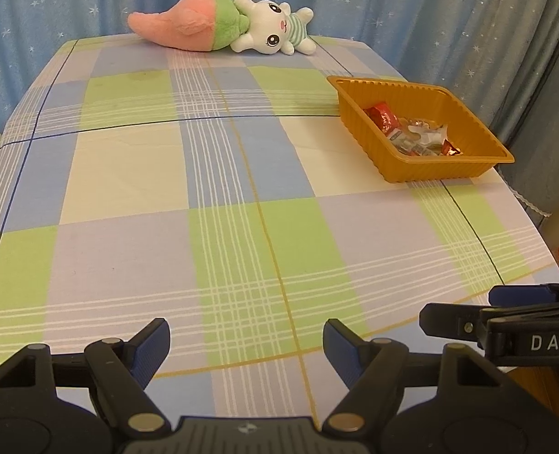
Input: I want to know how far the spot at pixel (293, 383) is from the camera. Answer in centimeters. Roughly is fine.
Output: 26 centimetres
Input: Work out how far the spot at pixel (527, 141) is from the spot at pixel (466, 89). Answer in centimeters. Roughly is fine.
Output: 35 centimetres
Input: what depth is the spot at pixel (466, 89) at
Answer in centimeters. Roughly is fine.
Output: 123 centimetres
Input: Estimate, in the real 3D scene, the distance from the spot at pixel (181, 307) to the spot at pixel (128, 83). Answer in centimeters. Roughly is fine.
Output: 43 centimetres
